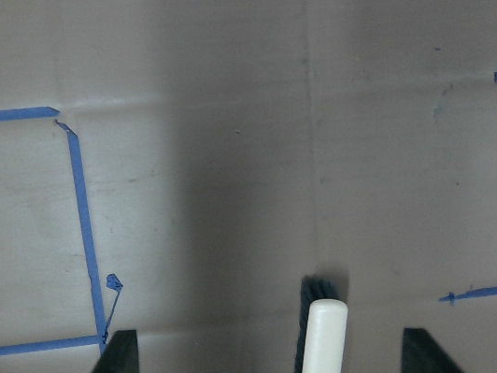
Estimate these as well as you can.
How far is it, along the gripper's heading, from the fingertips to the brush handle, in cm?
25.2cm.
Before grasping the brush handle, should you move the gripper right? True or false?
True.
